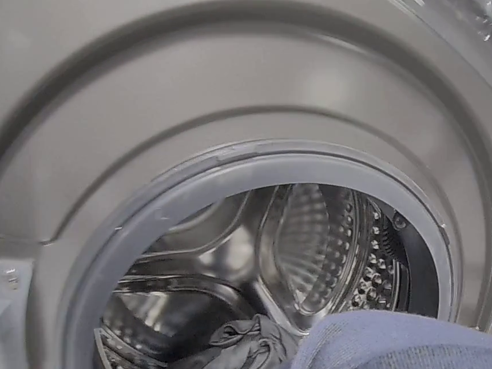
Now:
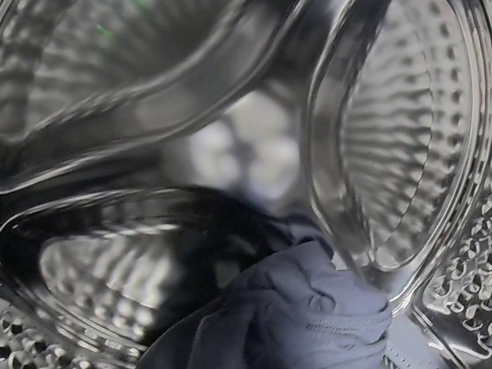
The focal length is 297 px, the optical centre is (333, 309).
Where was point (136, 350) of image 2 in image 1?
[155, 362]
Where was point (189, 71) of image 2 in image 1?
[203, 220]
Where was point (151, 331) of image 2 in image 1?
[165, 350]
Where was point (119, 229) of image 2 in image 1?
[160, 290]
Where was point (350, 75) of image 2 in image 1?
[277, 218]
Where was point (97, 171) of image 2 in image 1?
[151, 262]
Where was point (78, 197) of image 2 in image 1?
[138, 273]
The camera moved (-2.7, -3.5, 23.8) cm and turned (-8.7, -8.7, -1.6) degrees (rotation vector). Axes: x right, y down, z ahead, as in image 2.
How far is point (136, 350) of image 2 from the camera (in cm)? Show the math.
Same point in image 1: (155, 362)
Lens distortion: too large to triangulate
Depth by eye ~ 28.3 cm
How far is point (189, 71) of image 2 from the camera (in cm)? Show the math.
Same point in image 1: (203, 220)
Lens distortion: too large to triangulate
Depth by eye ~ 14.5 cm
